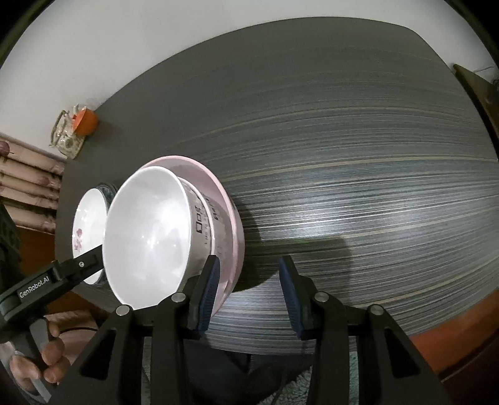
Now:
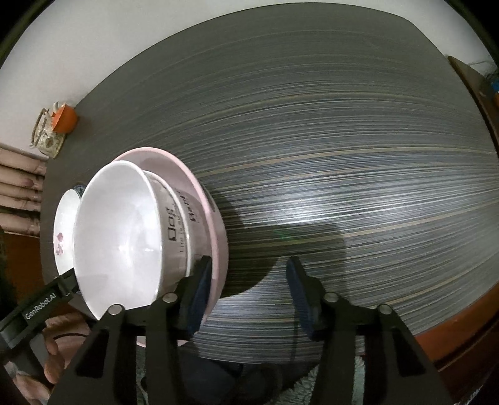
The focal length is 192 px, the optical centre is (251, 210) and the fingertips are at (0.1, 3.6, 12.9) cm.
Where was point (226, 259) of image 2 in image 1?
[243, 255]
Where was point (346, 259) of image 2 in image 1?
[348, 258]
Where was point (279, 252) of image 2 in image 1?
[289, 250]
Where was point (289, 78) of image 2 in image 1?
[301, 94]
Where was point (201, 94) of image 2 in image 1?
[220, 107]
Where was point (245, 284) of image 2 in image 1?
[257, 278]
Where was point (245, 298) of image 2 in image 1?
[257, 291]
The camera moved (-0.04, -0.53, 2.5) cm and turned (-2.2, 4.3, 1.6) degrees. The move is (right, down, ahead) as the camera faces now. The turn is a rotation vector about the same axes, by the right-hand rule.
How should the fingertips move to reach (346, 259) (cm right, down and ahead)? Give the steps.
Match in image 1: (348, 258)
Lens distortion: too large to triangulate
Estimated depth ≈ 16.0 cm
Right of the camera ≈ 8.9 cm
Down from the camera ≈ 4.7 cm
From the fingertips = (right, down, depth) − fingertips = (8.9, 4.7, 16.0) − (0.1, 3.6, 12.9) = (8.8, 1.1, 3.1) cm
Would closing now pinch that exact spot? no
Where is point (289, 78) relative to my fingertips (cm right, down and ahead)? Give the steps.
Match in image 1: (301, 94)
Lens distortion: too large to triangulate
Estimated depth ≈ 18.8 cm
Right of the camera ≈ 4.6 cm
Down from the camera ≈ -15.9 cm
From the fingertips = (right, down, depth) − fingertips = (4.6, -15.9, 18.8) − (0.1, 3.6, 12.9) = (4.5, -19.5, 5.9) cm
Would closing now pinch that exact spot? no
